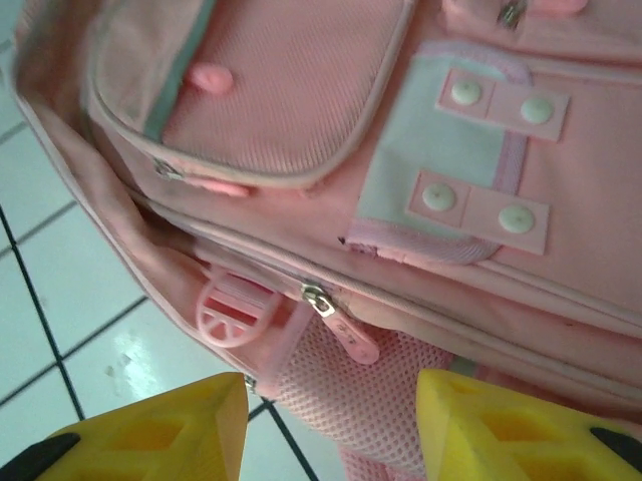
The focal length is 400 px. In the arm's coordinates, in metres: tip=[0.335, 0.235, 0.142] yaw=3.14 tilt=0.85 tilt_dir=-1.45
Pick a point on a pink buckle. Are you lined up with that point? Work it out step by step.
Pink buckle: at (237, 308)
Where the gripper would land, going straight down: (354, 395)
Gap right in the image ~ -0.051 m
Gap up in the image ~ 0.038 m
Image right, in the arm's axes = (cos(yaw), sin(yaw)) = (cos(3.14), sin(3.14)) = (-1.000, 0.002)
Image up, in the arm's axes = (-sin(yaw), cos(yaw)) = (-0.002, -1.000)
Move = gap right * image right + gap up * image up = -0.051 * (-1.000, 0.002) + 0.038 * (-0.002, -1.000) = (0.051, -0.038) m
Goal = tip + move = (0.335, 0.235) + (0.051, -0.038) = (0.386, 0.197) m
Length of the move = sqrt(0.051**2 + (-0.038)**2) = 0.064 m
Lined up (within 0.02 m)? 0.064 >= 0.02, so no
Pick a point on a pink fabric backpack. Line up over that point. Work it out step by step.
Pink fabric backpack: at (362, 192)
Where the gripper would land, going straight down: (354, 395)
Gap right in the image ~ 0.009 m
Gap up in the image ~ 0.084 m
Image right, in the arm's axes = (cos(yaw), sin(yaw)) = (cos(3.14), sin(3.14)) = (-1.000, 0.002)
Image up, in the arm's axes = (-sin(yaw), cos(yaw)) = (-0.002, -1.000)
Move = gap right * image right + gap up * image up = 0.009 * (-1.000, 0.002) + 0.084 * (-0.002, -1.000) = (-0.009, -0.084) m
Goal = tip + move = (0.335, 0.235) + (-0.009, -0.084) = (0.326, 0.151) m
Length of the move = sqrt((-0.009)**2 + (-0.084)**2) = 0.084 m
Lined up before the move (within 0.02 m)? 0.084 >= 0.02, so no
